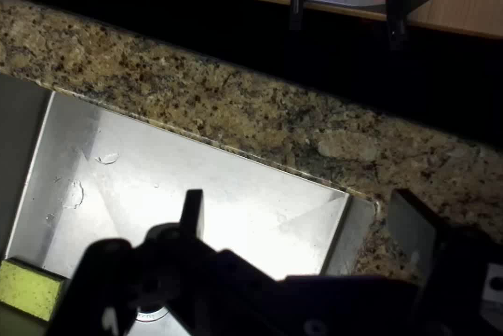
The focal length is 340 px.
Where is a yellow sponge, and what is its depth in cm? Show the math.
Location: (28, 288)
Edges: (19, 309), (33, 269)
Span in pixels = sqrt((33 - 19)^2 + (309 - 269)^2) = 42 px
Real span ≈ 7.6 cm
Distance = focal length * real span / span in pixels = 340 * 7.6 / 42 = 61.5 cm
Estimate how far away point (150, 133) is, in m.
0.558
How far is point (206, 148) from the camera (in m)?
0.547
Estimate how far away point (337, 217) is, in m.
0.520
